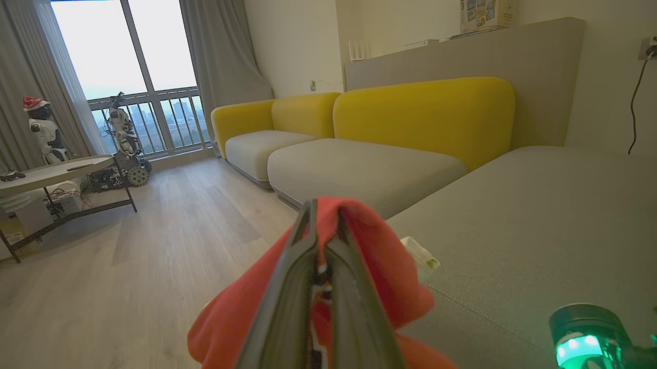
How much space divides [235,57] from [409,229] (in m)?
3.508

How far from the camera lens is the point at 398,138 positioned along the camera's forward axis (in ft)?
4.819

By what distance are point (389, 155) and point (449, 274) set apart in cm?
79.3

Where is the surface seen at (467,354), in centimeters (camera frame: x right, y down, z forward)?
(23.5, 29.8, 40.2)

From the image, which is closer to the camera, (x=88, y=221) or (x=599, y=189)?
(x=599, y=189)

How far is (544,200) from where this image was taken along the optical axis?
0.615 metres

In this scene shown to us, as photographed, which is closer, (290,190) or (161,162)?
(290,190)

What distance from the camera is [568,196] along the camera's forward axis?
2.020 feet

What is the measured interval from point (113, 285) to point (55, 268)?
53.3 cm

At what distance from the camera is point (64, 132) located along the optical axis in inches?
98.29

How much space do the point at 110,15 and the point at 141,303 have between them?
11.240 feet

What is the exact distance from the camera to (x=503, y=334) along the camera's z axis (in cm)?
36.8

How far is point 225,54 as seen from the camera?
128.57 inches

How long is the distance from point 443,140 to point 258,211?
118.2 centimetres

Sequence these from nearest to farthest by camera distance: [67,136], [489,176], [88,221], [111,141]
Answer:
[489,176], [88,221], [67,136], [111,141]

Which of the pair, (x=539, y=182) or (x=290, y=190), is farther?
(x=290, y=190)

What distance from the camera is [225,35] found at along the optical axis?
320.8 centimetres

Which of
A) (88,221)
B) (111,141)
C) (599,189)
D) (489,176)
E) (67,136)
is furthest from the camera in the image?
(111,141)

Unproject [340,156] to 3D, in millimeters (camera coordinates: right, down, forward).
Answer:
(71, -107, 1324)

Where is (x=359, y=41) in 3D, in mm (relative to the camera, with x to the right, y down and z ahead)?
(294, -1201, 2218)

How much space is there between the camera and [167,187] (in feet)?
7.987

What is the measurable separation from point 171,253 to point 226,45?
9.528 feet

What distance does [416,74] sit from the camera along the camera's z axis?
1606 millimetres
